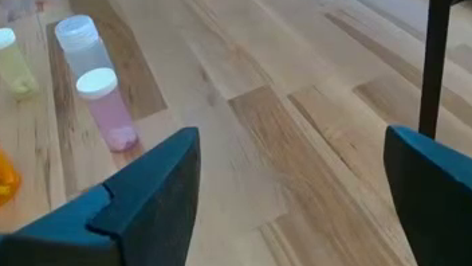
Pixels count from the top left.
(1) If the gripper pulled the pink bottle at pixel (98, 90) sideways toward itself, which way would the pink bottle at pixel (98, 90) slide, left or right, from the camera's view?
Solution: Right
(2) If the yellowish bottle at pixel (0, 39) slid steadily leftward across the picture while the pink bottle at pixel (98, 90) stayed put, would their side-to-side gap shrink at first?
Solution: No
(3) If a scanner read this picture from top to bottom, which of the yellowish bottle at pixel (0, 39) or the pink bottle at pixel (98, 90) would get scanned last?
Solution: The pink bottle
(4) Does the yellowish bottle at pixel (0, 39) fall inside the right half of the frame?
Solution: No
